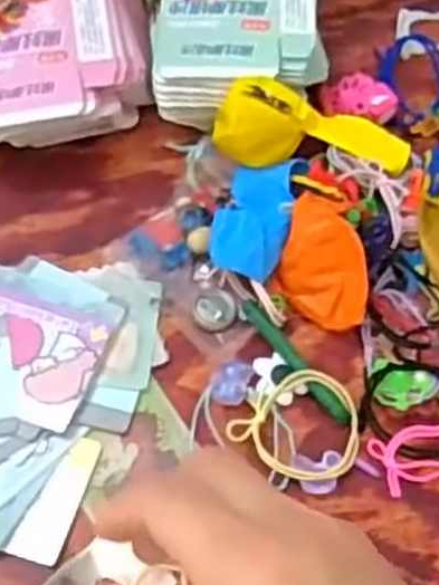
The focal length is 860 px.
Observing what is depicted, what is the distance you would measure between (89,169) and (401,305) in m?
0.189

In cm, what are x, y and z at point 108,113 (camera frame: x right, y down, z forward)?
(-6.0, -9.6, 47.4)

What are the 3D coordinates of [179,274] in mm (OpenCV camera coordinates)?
(-21, -9, 458)

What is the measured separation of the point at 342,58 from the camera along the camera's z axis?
1.740ft

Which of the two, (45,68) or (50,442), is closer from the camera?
(50,442)

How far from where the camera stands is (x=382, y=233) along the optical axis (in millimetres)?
439

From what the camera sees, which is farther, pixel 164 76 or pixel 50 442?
pixel 164 76

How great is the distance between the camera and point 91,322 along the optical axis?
1.435 ft

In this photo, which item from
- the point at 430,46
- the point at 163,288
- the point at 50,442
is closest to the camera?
the point at 50,442

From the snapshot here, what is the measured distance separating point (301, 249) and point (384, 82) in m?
0.132

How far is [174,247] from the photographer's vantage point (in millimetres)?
461

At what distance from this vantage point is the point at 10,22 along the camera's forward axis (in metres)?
0.475

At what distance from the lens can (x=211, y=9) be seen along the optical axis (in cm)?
48.7

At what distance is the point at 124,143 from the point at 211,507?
0.981 ft

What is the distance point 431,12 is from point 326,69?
0.082 m

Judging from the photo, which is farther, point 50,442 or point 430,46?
point 430,46

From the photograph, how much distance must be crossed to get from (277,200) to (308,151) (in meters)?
0.054

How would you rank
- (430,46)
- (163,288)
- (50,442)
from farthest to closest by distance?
(430,46), (163,288), (50,442)

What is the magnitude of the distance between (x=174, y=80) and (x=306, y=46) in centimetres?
7.4

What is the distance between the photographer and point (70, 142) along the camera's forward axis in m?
0.494

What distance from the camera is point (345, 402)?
417mm

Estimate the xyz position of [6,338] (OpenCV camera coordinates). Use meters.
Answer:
(-0.107, 0.023, 0.430)

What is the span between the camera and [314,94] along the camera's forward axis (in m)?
0.505
